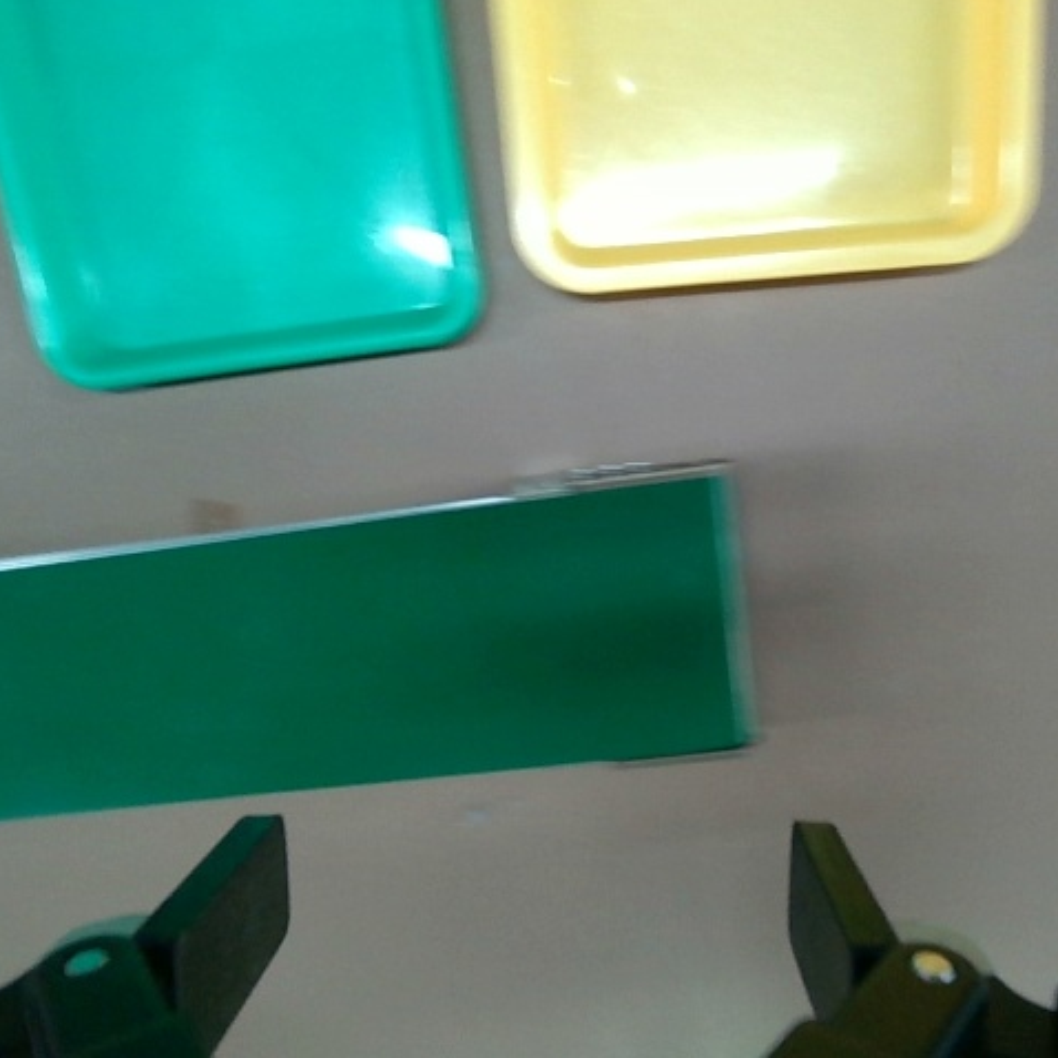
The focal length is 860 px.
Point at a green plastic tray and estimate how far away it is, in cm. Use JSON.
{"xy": [231, 171], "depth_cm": 47.5}
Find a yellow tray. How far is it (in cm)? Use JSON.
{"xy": [698, 138], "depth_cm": 45.9}
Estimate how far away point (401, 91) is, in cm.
46.1
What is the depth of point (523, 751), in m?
0.468
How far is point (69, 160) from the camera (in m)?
0.478
